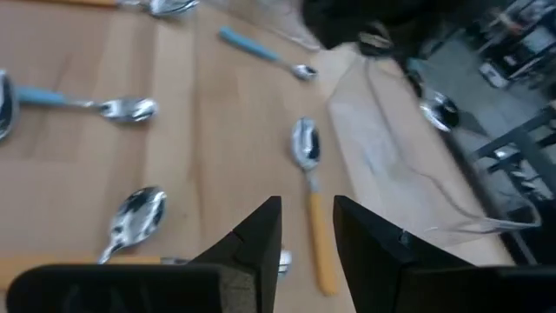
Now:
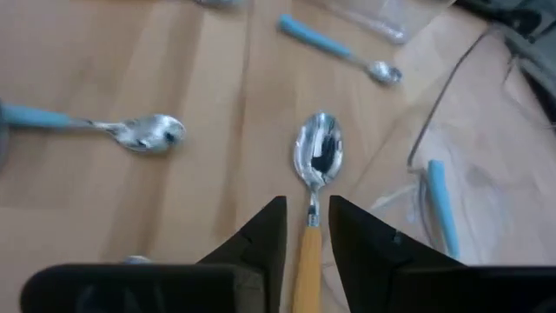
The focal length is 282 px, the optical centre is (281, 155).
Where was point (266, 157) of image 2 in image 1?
[220, 129]
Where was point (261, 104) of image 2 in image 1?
[212, 92]
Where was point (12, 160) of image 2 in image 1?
[20, 128]
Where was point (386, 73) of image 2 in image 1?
[304, 71]
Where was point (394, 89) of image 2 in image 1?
[312, 84]
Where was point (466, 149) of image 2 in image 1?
[367, 127]
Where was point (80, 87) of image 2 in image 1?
[65, 76]
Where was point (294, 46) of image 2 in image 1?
[234, 51]
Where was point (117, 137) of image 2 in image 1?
[103, 113]
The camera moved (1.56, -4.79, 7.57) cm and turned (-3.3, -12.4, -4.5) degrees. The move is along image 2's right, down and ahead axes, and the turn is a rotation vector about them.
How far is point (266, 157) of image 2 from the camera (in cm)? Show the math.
Same point in image 1: (220, 129)
Lens distortion: small
With the camera's turn undone = (220, 129) rotated by (3.3, 12.4, 4.5) degrees = (285, 111)
Parallax in y = 111 - 157 = -46 px
Pixels from centre = 111 - 155 = -44 px
Depth = (focal length * move down - pixels from centre * move ahead) / parallax = (282 * (-4.79) - (-44) * 7.57) / (-46) = (-1350.78 - (-333.08)) / (-46) = -1017.7 / (-46) = 22.1 cm
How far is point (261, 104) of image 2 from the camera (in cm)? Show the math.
Same point in image 1: (212, 92)
Lens distortion: small
With the camera's turn undone = (212, 92) rotated by (3.3, 12.4, 4.5) degrees = (279, 74)
Parallax in y = 74 - 104 = -30 px
Pixels from centre = 74 - 155 = -81 px
Depth = (focal length * move down - pixels from centre * move ahead) / parallax = (282 * (-4.79) - (-81) * 7.57) / (-30) = (-1350.78 - (-613.17)) / (-30) = -737.61 / (-30) = 24.6 cm
